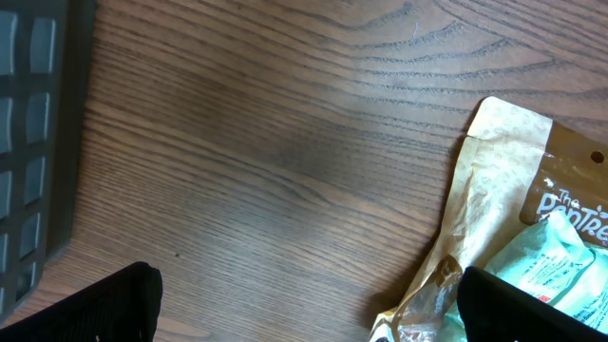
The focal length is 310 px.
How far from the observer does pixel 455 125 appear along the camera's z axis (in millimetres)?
198

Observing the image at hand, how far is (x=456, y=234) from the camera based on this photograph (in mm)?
199

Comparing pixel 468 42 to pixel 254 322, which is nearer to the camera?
pixel 468 42

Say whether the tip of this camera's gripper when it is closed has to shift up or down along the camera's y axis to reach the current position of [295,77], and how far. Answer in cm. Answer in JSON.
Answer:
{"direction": "up", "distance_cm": 9.3}

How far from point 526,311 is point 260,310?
0.220m

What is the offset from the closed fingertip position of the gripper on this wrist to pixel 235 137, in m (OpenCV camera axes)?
(-0.046, -0.057, 0.113)

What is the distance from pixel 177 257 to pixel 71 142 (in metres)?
0.110

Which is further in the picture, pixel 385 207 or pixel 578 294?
pixel 385 207

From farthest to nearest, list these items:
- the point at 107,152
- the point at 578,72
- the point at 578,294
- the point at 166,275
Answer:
the point at 166,275 → the point at 107,152 → the point at 578,72 → the point at 578,294

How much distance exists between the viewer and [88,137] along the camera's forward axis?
0.703ft

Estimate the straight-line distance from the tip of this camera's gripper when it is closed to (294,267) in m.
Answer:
0.148

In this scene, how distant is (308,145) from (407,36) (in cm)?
9.0

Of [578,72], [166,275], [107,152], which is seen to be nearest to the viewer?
[578,72]

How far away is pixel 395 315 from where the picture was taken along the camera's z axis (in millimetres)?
221

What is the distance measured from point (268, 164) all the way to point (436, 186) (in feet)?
0.382

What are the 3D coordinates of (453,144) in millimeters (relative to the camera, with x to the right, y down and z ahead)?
(97, -18, 202)

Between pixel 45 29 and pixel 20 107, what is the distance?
0.038m

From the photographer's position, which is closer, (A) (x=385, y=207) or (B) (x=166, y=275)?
(A) (x=385, y=207)

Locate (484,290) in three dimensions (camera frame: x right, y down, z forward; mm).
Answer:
(48, 32, 83)

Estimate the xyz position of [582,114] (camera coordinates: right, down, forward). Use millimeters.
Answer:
(174, -36, 192)

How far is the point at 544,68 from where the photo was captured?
7.27 inches

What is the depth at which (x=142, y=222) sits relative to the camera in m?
0.233

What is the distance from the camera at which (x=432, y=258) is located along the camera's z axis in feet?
0.716

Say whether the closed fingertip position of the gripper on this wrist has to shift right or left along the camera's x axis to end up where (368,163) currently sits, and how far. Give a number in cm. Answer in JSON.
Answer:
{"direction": "right", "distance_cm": 4.3}

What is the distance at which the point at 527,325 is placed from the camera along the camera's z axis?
67 mm

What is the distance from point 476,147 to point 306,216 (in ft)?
0.398

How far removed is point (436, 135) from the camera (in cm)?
20.1
